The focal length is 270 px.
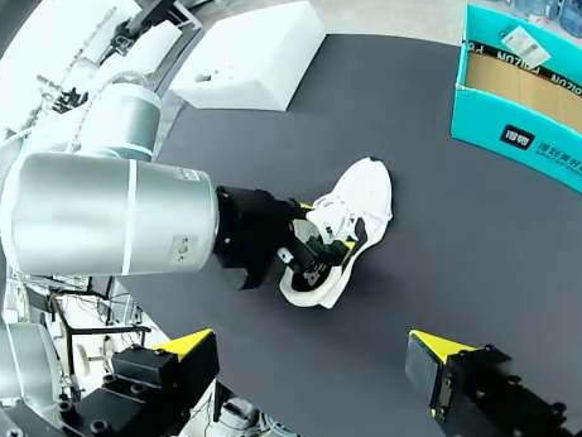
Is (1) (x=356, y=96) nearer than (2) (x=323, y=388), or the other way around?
(2) (x=323, y=388)

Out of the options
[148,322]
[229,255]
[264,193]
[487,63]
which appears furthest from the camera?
[148,322]

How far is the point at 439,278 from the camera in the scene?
39.3 cm

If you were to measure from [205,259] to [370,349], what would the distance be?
13.78 inches

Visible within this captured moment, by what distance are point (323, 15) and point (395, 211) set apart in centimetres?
230.9

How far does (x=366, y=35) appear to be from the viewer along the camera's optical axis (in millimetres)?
593

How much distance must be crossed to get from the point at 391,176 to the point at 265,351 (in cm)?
43.7

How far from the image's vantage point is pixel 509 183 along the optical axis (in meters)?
0.37

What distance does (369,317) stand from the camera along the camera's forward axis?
431mm

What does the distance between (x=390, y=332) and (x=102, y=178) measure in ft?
1.51

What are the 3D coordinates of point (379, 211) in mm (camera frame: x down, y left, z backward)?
(-13, -150, -434)

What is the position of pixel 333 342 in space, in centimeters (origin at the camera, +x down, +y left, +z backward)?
(22.9, -7.7, -44.7)

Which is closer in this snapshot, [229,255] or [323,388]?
[229,255]

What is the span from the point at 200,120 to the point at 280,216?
2.204 feet

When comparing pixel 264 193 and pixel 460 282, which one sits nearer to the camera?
pixel 264 193

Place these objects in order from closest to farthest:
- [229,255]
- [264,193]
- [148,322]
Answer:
1. [229,255]
2. [264,193]
3. [148,322]

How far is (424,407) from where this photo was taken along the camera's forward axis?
34.0 cm

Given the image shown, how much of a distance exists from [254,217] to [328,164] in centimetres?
33.1

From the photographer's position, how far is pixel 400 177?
0.47 metres

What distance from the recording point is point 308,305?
0.41m

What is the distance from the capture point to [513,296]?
1.060 feet

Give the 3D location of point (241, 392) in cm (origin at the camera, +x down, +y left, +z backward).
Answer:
(39.0, 12.1, -50.3)

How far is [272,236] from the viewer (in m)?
0.27
